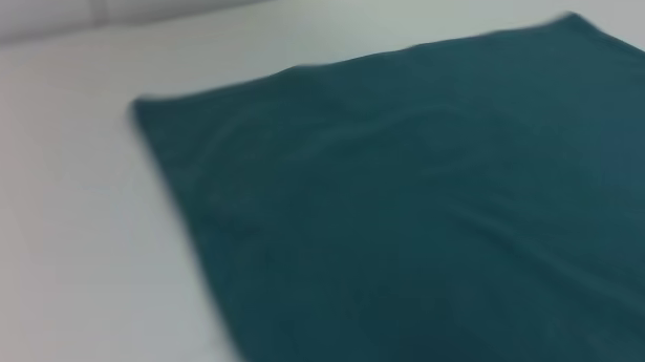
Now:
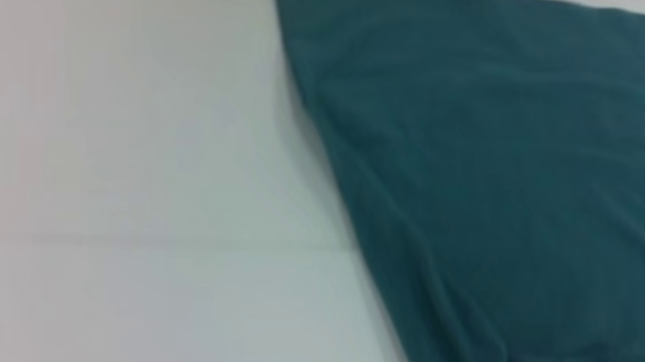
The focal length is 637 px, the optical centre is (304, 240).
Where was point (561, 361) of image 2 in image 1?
[449, 339]
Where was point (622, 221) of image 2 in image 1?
[461, 215]
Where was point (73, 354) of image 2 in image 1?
out of view
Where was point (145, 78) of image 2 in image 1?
[51, 257]
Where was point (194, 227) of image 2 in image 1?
[136, 359]
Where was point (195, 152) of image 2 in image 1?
[115, 299]
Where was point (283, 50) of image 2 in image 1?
[156, 187]
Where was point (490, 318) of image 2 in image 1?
[387, 330]
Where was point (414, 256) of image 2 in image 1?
[315, 307]
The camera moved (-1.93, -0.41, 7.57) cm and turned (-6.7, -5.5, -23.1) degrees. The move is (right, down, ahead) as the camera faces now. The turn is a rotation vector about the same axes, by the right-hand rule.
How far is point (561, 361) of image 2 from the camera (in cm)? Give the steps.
In image 1: (449, 339)
Lens distortion: small
With the camera's turn undone = (449, 339) rotated by (6.7, 5.5, 23.1) degrees = (474, 328)
Disparity in x = 474 − 561 = -87 px
Pixels from centre = 474 − 304 = 170 px
Depth = (focal length × move right − pixels from centre × move ahead) ÷ disparity = (637 × (-1.93) − 170 × 7.57) ÷ (-87) = (-1229.41 − 1286.9) ÷ (-87) = -2516.31 ÷ (-87) = 28.9 cm
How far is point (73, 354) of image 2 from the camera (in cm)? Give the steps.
In image 1: out of view, so can't triangulate
Depth ≈ 25.6 cm
